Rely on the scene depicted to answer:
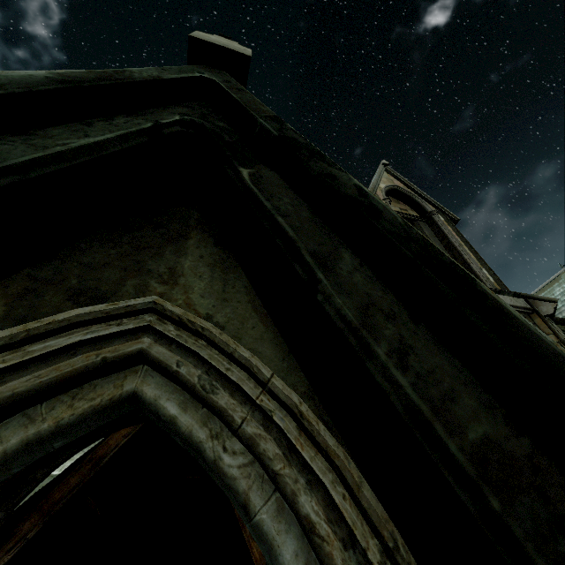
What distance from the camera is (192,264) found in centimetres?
133

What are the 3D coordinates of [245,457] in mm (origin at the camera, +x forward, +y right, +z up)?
(1001, -130, -621)

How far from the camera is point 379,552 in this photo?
80 cm

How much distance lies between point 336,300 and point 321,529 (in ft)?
2.16

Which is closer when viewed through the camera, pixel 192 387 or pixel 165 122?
pixel 192 387

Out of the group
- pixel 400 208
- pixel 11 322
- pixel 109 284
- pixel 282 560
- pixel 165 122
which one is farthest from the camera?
pixel 400 208

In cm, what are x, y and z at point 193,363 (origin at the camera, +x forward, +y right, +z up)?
(108, -34, -31)

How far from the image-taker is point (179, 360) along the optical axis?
3.43 ft

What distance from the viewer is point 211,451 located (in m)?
0.99

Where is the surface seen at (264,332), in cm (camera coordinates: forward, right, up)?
(117, -8, -21)

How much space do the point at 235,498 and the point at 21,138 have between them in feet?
4.88

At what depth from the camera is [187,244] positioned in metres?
1.42

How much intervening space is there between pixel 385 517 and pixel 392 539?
49 millimetres

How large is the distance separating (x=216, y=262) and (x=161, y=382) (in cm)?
58

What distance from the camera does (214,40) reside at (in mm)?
2090

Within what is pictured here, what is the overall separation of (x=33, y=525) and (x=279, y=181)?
3542 millimetres

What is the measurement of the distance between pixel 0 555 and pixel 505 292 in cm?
1119

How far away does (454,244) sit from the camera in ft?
35.8

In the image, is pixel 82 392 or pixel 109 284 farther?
pixel 109 284

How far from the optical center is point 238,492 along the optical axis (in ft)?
3.06

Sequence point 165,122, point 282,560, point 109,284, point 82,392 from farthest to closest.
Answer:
1. point 165,122
2. point 109,284
3. point 82,392
4. point 282,560

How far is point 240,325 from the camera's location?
1.17 m
